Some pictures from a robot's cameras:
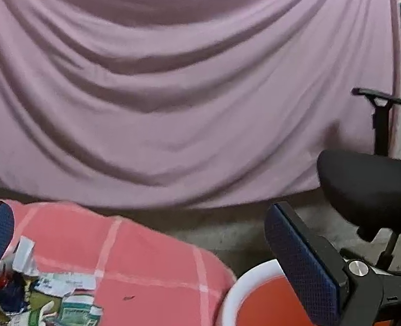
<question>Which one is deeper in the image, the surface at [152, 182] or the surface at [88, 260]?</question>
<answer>surface at [152, 182]</answer>
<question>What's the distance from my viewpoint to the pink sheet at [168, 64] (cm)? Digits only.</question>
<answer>96.0</answer>
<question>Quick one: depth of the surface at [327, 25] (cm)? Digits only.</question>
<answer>96.5</answer>
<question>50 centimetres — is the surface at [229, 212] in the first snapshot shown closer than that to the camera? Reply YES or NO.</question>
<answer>NO</answer>
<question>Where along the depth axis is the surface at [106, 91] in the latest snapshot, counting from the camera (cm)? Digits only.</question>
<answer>95.8</answer>
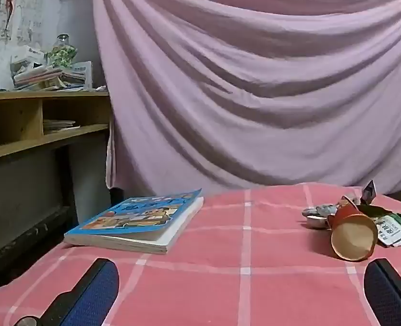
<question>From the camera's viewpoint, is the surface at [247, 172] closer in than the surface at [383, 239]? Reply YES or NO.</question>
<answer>NO</answer>
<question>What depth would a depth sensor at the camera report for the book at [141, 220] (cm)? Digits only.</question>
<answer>35.0</answer>
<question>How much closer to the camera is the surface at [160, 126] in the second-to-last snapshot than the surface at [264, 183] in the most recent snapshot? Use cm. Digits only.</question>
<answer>18.0</answer>
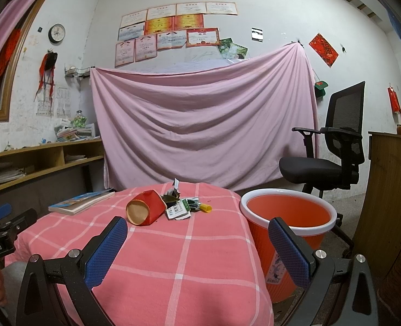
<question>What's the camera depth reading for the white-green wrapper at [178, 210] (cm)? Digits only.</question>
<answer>33.2</answer>
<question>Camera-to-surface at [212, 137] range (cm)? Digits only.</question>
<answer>120.6</answer>
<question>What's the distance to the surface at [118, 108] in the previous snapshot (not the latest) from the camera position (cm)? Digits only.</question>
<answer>114.8</answer>
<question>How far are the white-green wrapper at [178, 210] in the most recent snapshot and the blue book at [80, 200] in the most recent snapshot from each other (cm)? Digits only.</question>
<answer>32.1</answer>
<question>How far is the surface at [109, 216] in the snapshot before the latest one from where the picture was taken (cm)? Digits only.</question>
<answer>40.8</answer>
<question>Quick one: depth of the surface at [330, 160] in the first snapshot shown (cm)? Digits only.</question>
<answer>81.6</answer>
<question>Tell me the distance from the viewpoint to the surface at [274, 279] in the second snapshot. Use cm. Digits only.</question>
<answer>25.3</answer>
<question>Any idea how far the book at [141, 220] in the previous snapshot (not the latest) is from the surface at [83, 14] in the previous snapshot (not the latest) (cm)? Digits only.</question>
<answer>127.8</answer>
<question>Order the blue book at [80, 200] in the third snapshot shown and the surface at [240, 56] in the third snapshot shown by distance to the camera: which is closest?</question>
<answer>blue book at [80, 200] in the third snapshot shown</answer>
